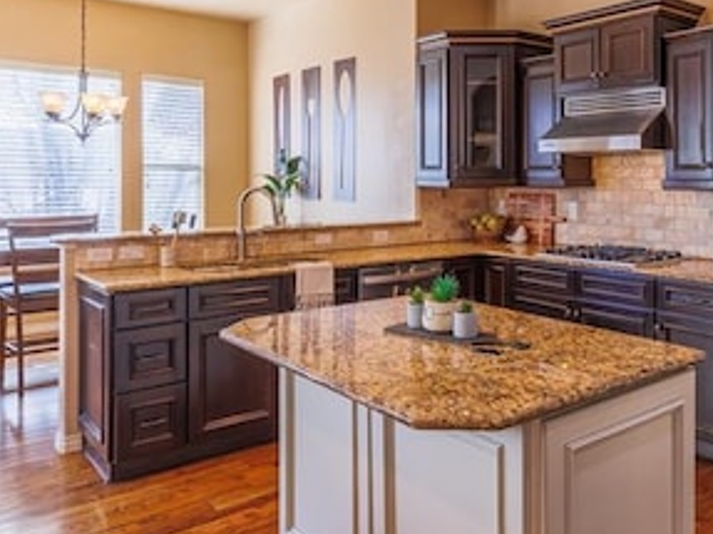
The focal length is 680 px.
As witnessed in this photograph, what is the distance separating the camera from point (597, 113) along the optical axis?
390cm

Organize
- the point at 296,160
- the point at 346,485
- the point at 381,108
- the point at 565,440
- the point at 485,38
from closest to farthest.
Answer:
the point at 565,440 → the point at 346,485 → the point at 485,38 → the point at 381,108 → the point at 296,160

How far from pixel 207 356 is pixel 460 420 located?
2513 mm

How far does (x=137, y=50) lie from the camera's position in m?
7.12

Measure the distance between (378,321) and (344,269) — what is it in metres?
1.67

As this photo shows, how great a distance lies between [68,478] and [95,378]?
1.50ft

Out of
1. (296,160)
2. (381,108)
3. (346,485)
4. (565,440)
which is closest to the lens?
(565,440)

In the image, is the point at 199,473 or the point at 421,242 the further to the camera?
the point at 421,242

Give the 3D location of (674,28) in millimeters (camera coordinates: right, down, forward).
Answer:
(1832, -1374, 3507)

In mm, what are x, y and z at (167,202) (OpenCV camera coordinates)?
(-1832, -714, 7545)

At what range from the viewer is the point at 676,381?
1.78 metres

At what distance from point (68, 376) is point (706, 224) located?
3.61 metres

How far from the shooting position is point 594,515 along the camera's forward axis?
1.64 metres

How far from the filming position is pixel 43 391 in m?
5.29

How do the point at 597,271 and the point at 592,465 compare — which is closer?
the point at 592,465

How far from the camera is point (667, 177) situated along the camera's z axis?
3.58 metres

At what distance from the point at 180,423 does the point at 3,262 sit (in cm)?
215

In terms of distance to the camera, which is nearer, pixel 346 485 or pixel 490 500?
pixel 490 500

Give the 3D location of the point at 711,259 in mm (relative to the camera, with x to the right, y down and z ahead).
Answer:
(2052, -29, 3610)

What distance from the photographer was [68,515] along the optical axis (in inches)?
132

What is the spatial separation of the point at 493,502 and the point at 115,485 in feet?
8.14

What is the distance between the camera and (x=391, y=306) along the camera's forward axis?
8.90 ft

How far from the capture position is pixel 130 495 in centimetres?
352
